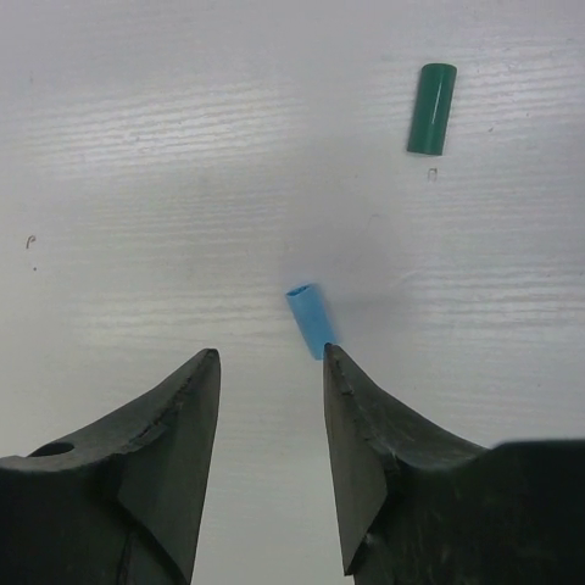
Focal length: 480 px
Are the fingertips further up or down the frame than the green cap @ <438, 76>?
In the frame, the fingertips appear further down.
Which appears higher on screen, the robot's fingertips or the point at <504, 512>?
The robot's fingertips are higher in the photo.
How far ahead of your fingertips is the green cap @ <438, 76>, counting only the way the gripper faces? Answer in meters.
0.087 meters.
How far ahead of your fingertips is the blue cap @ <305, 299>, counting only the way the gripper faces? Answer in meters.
0.047 meters.
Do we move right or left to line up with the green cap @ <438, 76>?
Right for the green cap @ <438, 76>.
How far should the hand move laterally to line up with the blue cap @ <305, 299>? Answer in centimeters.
1.3 centimeters to the right, roughly.
